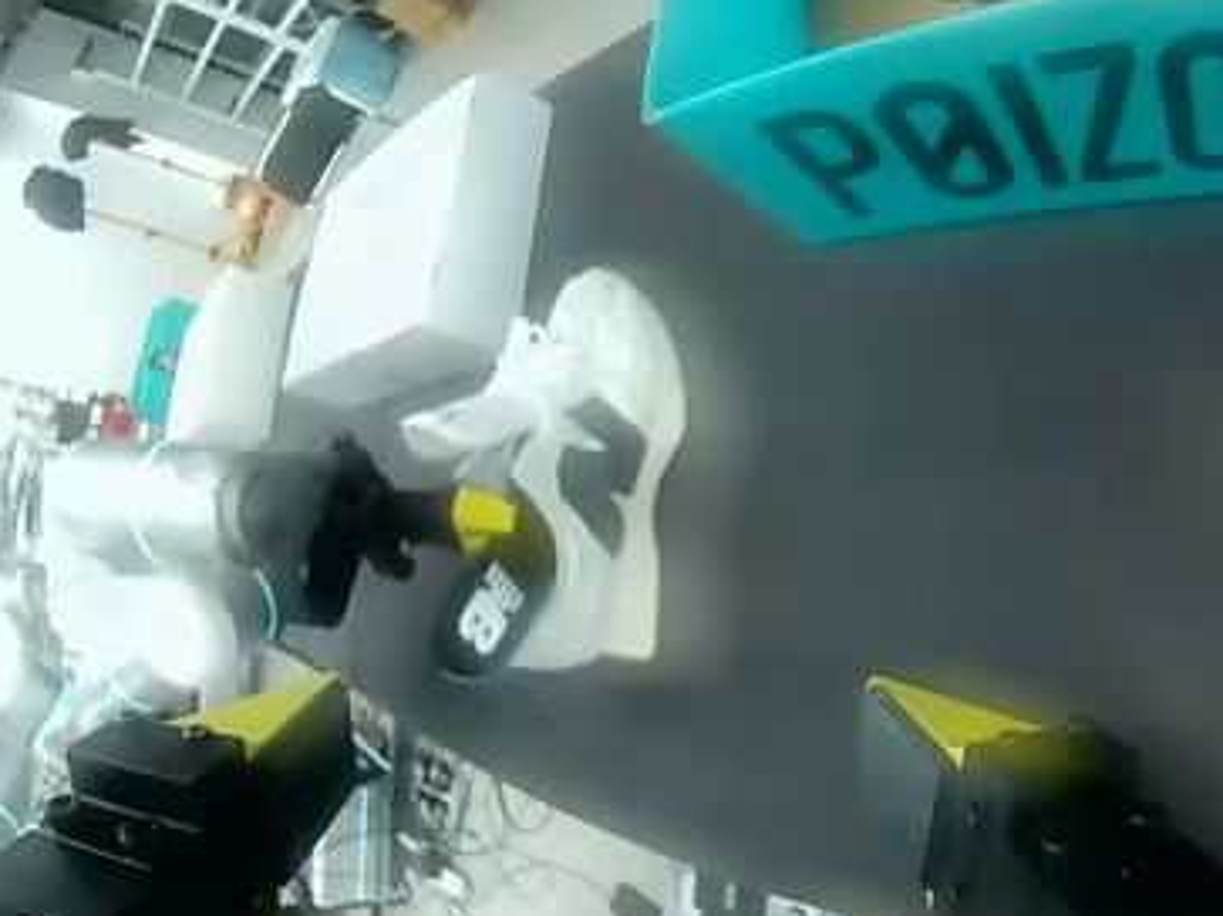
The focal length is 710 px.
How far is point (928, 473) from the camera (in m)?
0.358
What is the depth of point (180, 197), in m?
3.879
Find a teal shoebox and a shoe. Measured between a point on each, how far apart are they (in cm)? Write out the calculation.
Teal shoebox: at (1059, 72), depth ≈ 22.3 cm
Shoe: at (557, 594), depth ≈ 42.0 cm
Difference across the image ≈ 32.8 cm
Depth difference = 42.0 - 22.3 = 19.7 cm
Total distance = sqrt(difference across the image^2 + depth difference^2) = sqrt(32.8^2 + 19.7^2) = 38.3 cm
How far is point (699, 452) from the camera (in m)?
0.475
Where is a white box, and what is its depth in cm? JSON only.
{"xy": [422, 237], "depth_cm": 62.4}
